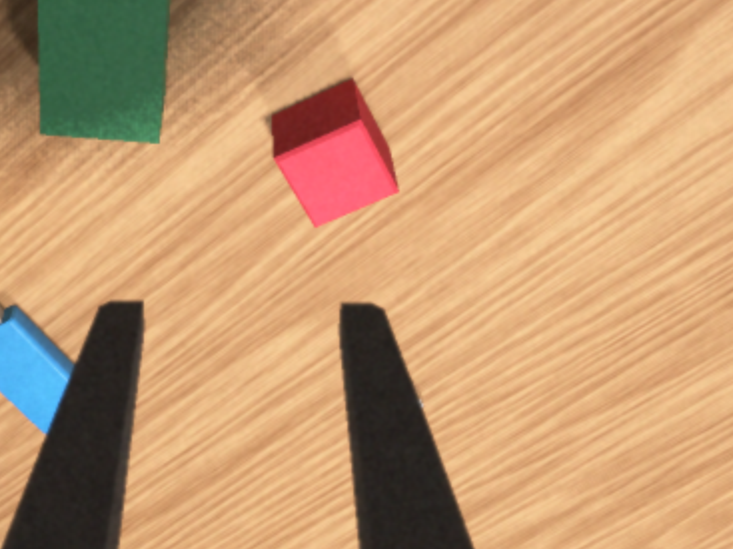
Check whether the distance from the camera to the point at (318, 456) exceeds 20 in. (yes/no)
No.
Check whether the distance from the camera to the point at (350, 94) exceeds 5 in. (yes/no)
Yes.
Check whether the distance from the camera to the point at (166, 510) exceeds 6 in. (yes/no)
Yes.
